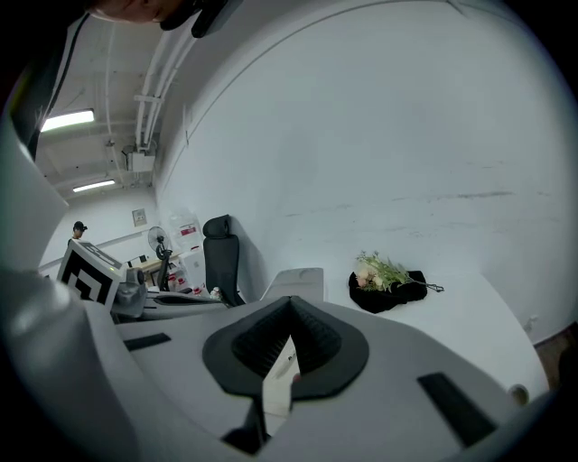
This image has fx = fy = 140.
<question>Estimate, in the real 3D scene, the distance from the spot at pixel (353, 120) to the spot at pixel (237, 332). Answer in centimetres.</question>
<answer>66.2 cm.</answer>
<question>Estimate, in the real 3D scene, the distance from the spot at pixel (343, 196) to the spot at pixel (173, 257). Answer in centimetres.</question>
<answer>221.3 cm.</answer>
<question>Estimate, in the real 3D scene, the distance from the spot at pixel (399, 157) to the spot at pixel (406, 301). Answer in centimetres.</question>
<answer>48.4 cm.</answer>
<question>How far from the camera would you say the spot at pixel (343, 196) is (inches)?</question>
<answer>20.8 in.</answer>
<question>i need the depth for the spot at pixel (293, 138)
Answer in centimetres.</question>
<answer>58.1 cm.</answer>
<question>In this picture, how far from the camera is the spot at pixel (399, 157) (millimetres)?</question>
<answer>377 mm.</answer>
